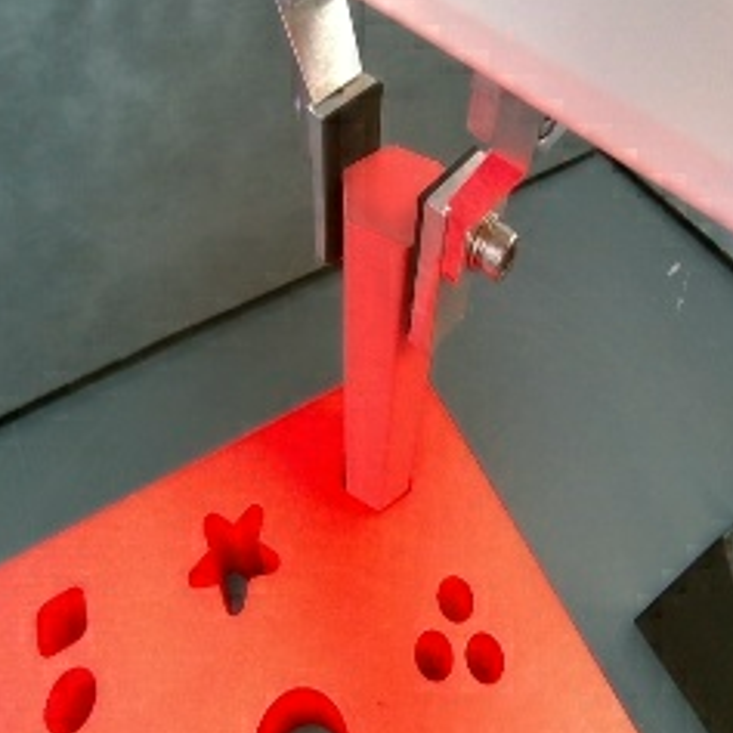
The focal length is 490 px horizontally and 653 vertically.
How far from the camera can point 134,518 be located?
209mm

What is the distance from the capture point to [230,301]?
33.5 centimetres

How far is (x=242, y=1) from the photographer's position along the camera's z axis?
32.2 cm

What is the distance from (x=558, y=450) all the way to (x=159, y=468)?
0.24 metres

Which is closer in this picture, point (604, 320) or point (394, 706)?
point (394, 706)

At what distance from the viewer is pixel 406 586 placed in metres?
0.20

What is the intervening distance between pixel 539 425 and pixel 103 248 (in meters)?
0.28

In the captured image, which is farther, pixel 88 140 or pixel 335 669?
pixel 88 140

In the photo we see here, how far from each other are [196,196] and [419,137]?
0.18 meters

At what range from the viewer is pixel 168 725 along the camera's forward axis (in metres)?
0.17

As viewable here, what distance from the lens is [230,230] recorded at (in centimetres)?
33.1

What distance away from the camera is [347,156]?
13.7 cm

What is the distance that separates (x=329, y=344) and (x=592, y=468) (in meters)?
0.17

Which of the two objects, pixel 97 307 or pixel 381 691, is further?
pixel 97 307

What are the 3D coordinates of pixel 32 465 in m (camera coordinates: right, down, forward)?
(-0.196, 0.044, 0.276)

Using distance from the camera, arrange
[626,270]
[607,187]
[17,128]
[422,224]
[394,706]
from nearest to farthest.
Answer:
[422,224]
[394,706]
[17,128]
[626,270]
[607,187]

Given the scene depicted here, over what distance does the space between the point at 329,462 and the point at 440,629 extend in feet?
0.24

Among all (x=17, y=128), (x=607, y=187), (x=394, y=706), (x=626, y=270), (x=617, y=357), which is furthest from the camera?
(x=607, y=187)

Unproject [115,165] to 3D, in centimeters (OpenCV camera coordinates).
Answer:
(-15.7, -9.5, 29.9)

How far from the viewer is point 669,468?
0.948ft

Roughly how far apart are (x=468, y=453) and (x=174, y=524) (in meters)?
0.14

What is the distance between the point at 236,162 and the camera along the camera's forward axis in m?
0.33

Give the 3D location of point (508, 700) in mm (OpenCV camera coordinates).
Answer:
(53, 93, 179)
